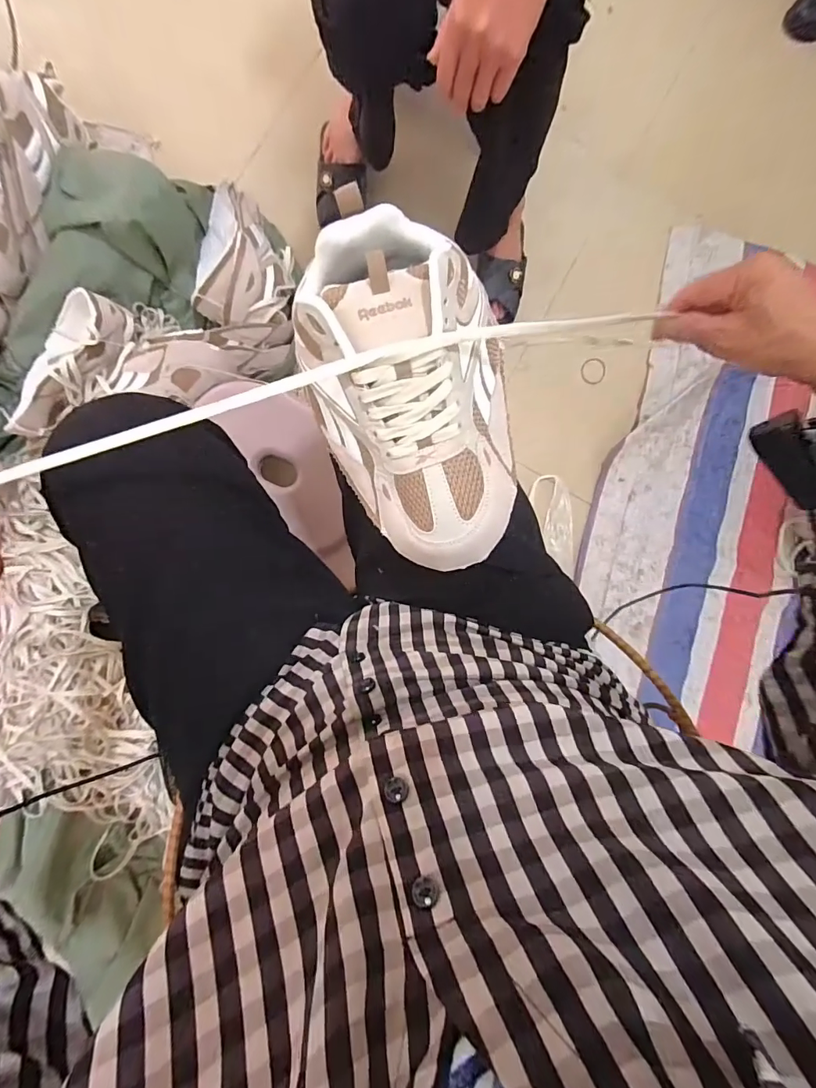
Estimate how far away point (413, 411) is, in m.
0.26
